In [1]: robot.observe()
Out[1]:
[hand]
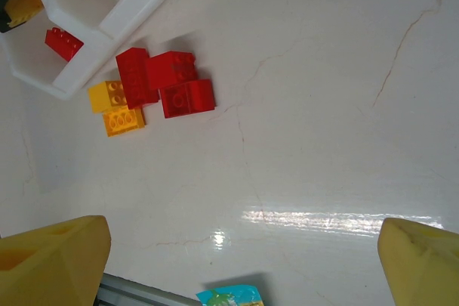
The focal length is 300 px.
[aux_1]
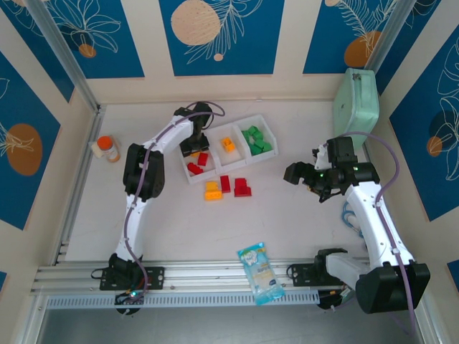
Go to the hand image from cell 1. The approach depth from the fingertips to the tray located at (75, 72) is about 11 in.
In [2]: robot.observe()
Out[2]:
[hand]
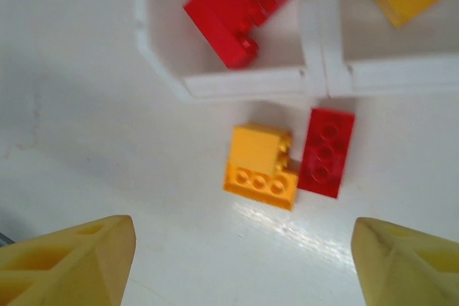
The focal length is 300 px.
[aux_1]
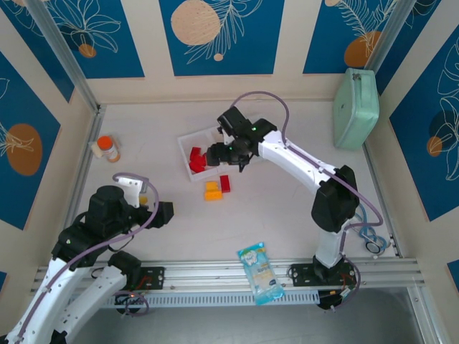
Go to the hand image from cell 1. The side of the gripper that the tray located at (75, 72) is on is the left.
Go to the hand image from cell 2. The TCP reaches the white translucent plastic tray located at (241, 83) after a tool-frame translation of 0 in to the left, 0 in up and 6 in forward.
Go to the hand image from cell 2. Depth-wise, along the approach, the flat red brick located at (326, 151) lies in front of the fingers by 5 in.
